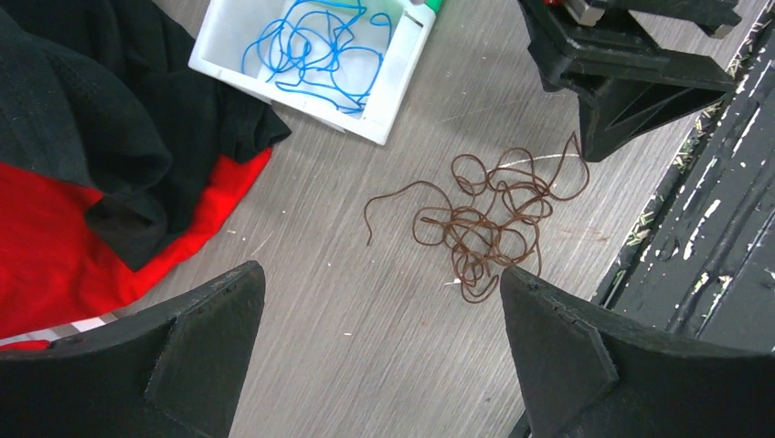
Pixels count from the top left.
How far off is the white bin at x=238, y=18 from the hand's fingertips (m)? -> 0.316 metres.
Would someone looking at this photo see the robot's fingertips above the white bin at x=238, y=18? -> No.
